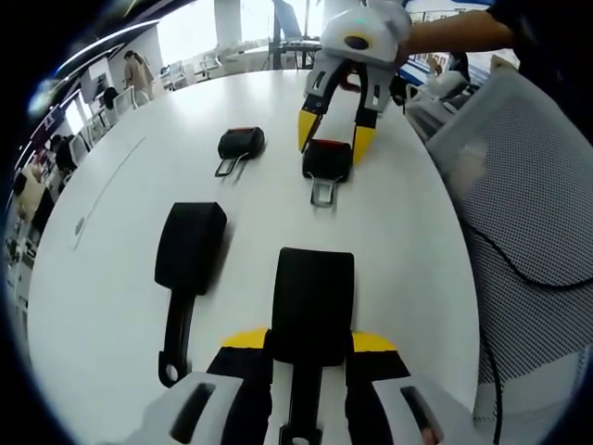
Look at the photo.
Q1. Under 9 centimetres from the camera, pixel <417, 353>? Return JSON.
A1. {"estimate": false}

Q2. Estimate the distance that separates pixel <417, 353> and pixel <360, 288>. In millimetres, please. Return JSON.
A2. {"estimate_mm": 75}

